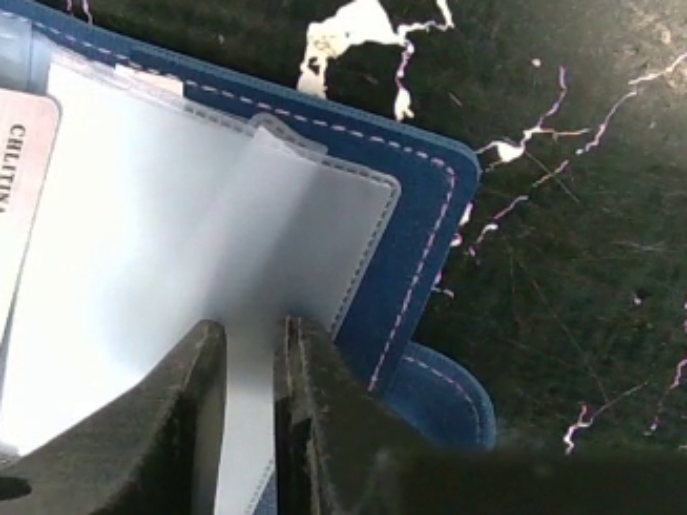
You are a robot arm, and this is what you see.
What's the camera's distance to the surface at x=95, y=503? The surface at x=95, y=503 lies at roughly 6.6 cm from the camera.
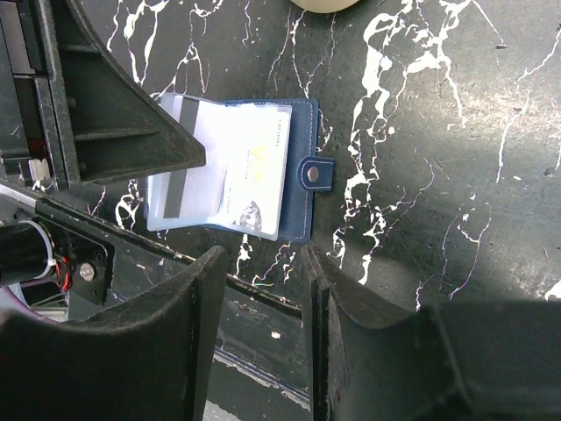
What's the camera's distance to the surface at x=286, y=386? The surface at x=286, y=386 lies at roughly 28.9 cm from the camera.
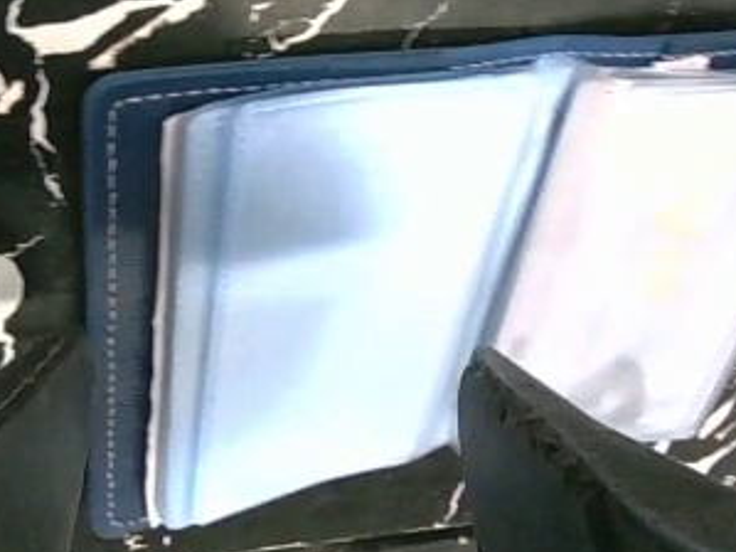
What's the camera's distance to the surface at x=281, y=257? The surface at x=281, y=257 lies at roughly 16.0 cm from the camera.
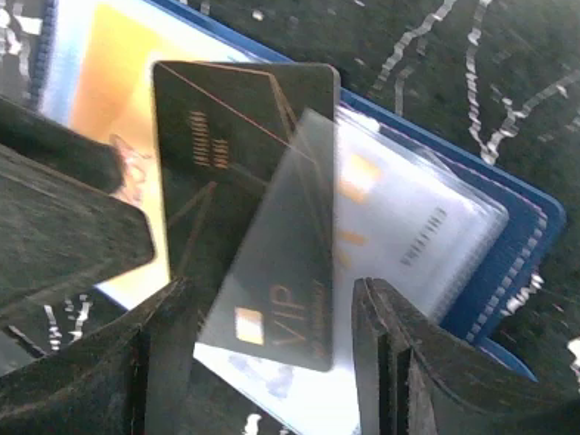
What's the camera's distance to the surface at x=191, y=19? The surface at x=191, y=19 lies at roughly 16.0 cm from the camera.
